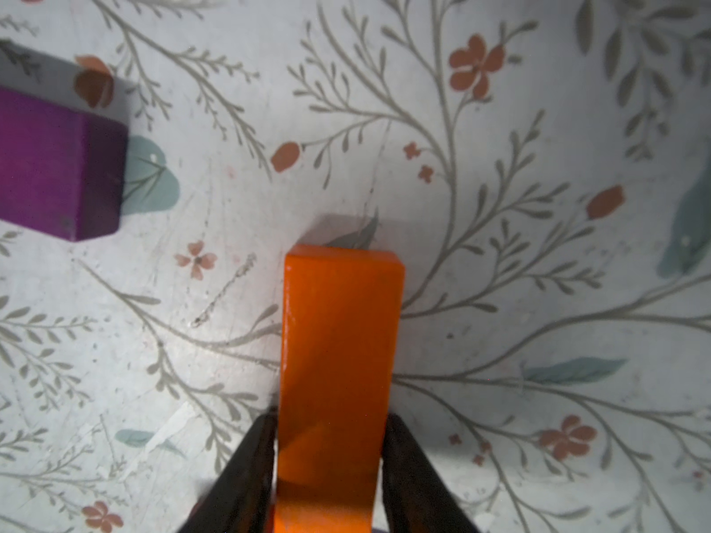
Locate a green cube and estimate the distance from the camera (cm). I don't see any green cube in this image.
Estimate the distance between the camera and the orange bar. The depth is 7.5 centimetres.
